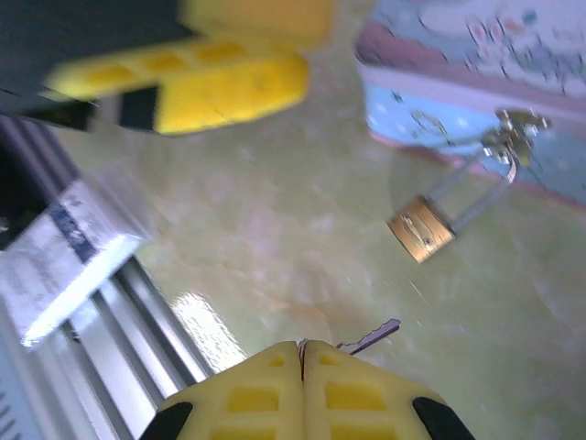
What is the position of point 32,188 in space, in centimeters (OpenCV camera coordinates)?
(-22.4, -2.7, 30.1)

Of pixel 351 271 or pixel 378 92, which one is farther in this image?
pixel 351 271

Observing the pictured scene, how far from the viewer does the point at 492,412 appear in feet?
0.58

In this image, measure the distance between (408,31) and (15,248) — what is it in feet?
0.96

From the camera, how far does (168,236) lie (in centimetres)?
25.7

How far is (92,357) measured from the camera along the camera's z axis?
9.44 inches

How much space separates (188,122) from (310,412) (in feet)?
0.37

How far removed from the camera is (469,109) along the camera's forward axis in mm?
170

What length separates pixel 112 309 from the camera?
24.9cm

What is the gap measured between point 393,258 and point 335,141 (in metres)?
0.09

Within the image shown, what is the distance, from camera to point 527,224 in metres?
0.20

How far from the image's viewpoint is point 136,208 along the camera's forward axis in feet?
0.89

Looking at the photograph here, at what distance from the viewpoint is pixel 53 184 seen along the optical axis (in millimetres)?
301

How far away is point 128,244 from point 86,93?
0.19 m

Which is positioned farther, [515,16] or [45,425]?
[45,425]

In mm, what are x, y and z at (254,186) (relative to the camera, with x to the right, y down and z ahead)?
(-29, -24, 254)

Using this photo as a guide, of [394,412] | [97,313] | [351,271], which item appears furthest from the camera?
[97,313]
